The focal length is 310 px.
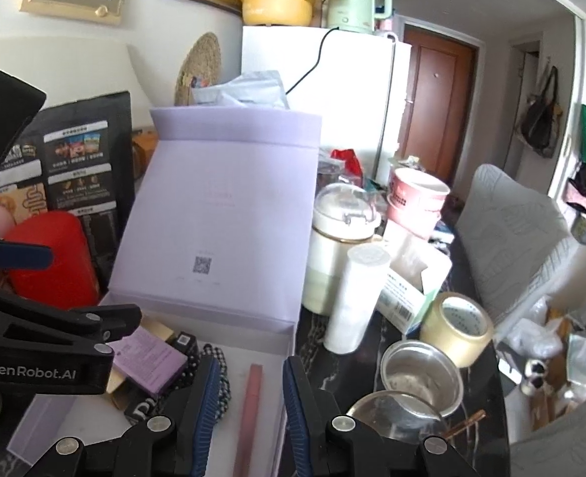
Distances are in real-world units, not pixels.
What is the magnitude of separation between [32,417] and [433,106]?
13.026 feet

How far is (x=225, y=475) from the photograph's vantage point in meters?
0.204

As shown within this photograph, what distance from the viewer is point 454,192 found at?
3.357 metres

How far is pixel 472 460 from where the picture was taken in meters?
0.232

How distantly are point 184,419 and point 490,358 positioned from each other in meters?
0.461

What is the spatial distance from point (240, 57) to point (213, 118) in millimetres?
812

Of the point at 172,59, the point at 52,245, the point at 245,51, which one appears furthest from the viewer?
the point at 245,51

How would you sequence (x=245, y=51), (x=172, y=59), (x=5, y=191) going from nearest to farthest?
(x=5, y=191)
(x=172, y=59)
(x=245, y=51)

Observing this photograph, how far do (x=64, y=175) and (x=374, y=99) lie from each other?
2.689ft

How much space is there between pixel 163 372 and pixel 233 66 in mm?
1027

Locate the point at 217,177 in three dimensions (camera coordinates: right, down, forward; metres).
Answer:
(-0.092, -0.078, 0.371)

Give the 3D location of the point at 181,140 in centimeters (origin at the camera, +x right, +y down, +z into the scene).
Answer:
(-15.0, -14.1, 39.7)

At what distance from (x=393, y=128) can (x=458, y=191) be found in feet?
9.535

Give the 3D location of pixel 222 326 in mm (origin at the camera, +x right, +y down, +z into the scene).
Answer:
(-75, 95, 319)

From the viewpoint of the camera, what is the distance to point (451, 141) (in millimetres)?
3275

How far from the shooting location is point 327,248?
1.146ft

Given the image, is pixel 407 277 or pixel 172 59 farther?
pixel 172 59

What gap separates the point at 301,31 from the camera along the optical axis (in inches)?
30.26

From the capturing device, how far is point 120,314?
134mm

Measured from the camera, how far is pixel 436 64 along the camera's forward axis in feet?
9.564

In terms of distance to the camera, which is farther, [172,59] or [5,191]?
[172,59]

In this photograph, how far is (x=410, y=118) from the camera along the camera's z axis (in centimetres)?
333.8

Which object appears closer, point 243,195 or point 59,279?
point 59,279
